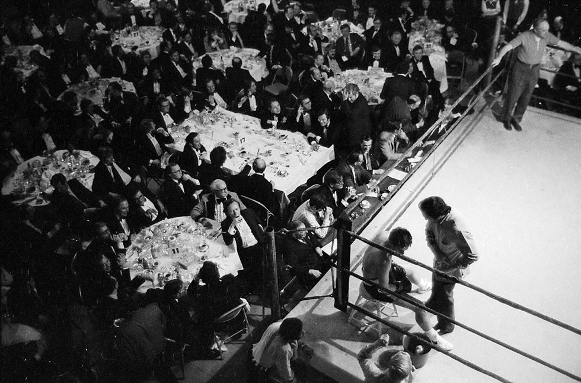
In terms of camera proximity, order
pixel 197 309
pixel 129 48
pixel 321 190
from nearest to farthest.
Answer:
1. pixel 197 309
2. pixel 321 190
3. pixel 129 48

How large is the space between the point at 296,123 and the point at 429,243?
3744 mm

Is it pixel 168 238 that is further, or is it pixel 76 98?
pixel 76 98

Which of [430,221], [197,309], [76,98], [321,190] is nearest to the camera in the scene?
[430,221]

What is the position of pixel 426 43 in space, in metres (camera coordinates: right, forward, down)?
(2.62, 8.91, -2.84)

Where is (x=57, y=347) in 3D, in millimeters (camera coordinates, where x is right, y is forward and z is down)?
(-2196, 4355, 1462)

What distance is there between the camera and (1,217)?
17.3 feet

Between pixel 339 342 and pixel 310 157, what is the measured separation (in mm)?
2943

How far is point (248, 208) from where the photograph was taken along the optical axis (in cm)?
547

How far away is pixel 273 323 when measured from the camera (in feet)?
13.1

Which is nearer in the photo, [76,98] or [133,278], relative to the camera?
[133,278]

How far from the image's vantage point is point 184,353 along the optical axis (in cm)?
483

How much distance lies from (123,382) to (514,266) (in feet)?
12.9

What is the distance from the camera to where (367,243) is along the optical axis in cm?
338

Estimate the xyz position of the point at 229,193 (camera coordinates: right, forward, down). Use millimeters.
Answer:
(-744, 5664, 22)

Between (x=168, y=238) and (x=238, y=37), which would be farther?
(x=238, y=37)

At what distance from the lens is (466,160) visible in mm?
5922

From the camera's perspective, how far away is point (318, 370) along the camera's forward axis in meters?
3.90

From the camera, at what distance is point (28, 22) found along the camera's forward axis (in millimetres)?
9289

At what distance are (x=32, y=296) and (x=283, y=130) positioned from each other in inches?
150

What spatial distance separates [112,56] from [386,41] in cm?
512

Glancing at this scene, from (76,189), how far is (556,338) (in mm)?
5487

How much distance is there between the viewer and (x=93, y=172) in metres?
6.16
